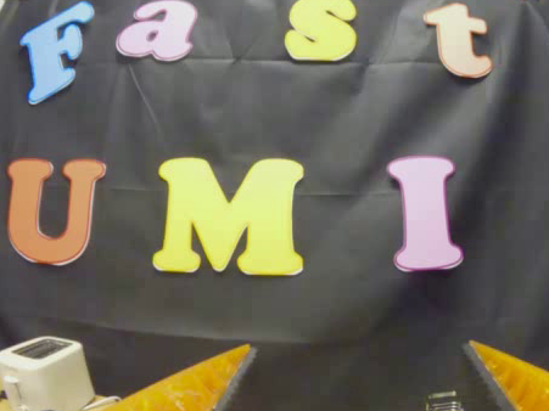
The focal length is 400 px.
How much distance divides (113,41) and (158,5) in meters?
0.192

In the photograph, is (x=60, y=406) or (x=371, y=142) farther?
(x=371, y=142)

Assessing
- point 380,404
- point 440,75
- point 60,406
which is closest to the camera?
point 60,406

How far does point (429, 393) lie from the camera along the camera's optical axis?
32.19 inches

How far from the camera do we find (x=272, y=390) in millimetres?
869

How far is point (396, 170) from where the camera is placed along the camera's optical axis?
0.915 m

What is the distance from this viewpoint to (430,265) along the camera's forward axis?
0.866 metres

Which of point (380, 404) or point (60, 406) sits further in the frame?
point (380, 404)

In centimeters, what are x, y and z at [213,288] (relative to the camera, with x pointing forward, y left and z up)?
(92.2, 15.2, -22.6)

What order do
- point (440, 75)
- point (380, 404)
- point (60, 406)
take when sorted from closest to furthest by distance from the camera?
1. point (60, 406)
2. point (380, 404)
3. point (440, 75)

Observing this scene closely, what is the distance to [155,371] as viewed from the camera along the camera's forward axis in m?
0.889

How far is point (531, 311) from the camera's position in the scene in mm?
794

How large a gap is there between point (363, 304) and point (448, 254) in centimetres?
24.7

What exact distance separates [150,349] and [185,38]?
964 mm

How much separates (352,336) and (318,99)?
686mm

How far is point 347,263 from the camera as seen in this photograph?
0.903 m

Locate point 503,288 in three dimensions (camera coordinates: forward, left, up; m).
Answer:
(0.832, -0.557, -0.242)

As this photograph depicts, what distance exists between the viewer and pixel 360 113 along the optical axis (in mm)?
974

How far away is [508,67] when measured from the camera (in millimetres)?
910

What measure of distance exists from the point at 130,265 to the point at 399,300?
26.22 inches

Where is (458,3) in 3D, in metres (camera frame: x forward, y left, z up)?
(0.996, -0.554, 0.746)

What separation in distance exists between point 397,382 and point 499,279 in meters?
0.390
